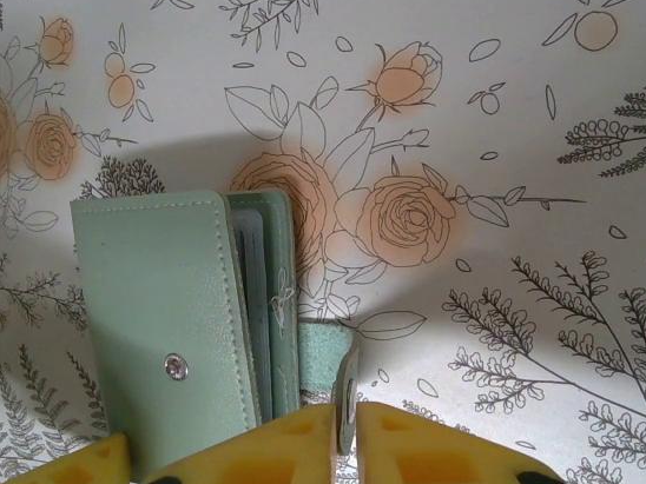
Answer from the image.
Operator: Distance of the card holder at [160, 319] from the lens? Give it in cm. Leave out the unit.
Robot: 13.9
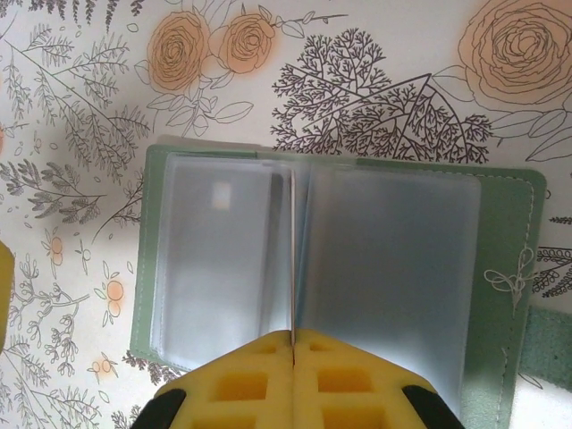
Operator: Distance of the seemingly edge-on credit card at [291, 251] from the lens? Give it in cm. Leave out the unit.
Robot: 13.7
